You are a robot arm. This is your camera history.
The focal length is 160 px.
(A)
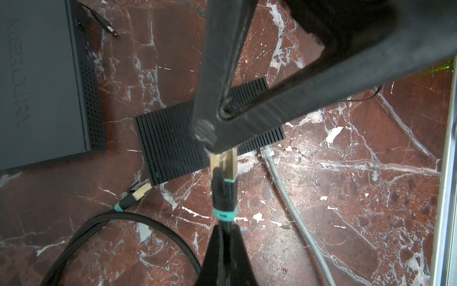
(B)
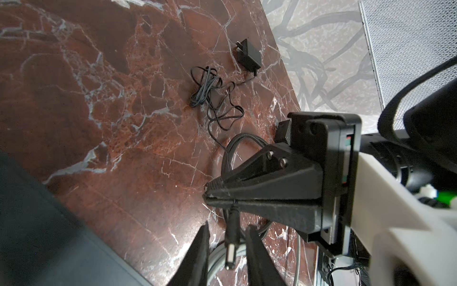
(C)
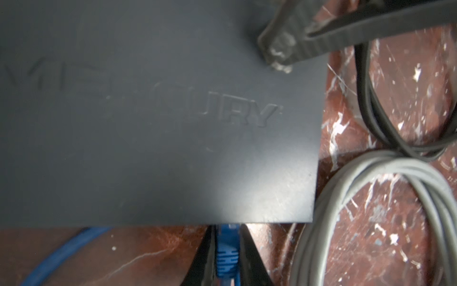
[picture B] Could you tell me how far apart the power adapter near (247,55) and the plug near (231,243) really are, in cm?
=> ~29.6 cm
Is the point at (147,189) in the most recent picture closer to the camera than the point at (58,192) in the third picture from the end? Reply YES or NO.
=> YES
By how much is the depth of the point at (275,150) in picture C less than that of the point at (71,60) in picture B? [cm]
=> 5.0 cm
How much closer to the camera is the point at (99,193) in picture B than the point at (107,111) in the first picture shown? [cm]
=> 5.3 cm
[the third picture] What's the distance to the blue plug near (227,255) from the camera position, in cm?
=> ~8.2 cm
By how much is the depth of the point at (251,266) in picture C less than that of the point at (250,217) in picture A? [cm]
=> 11.8 cm
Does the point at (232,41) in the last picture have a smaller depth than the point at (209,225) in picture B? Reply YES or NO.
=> YES
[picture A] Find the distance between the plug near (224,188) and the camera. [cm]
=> ~7.5 cm
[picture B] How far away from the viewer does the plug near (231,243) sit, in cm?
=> ~8.7 cm
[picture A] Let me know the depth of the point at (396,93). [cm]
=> ~21.3 cm
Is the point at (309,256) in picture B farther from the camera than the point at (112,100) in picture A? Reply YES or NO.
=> YES
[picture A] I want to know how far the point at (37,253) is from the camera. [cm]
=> ~16.0 cm
